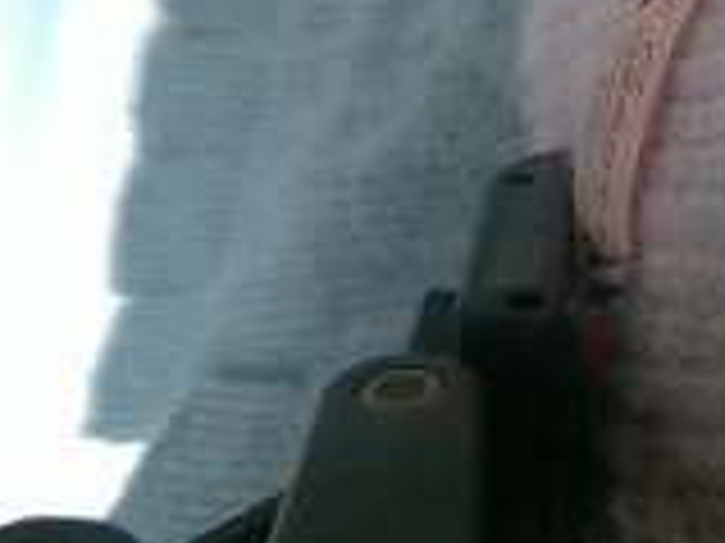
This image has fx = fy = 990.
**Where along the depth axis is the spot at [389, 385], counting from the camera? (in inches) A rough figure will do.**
Roughly 3 inches from the viewpoint.

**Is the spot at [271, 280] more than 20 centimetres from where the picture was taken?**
no

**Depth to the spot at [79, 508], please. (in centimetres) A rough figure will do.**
Approximately 22 centimetres.

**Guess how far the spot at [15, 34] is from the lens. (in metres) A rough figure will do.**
Its depth is about 0.22 metres.

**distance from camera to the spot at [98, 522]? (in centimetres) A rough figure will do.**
7 centimetres or so.

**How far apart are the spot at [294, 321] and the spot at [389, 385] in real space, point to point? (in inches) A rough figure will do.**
About 3 inches, straight-line.

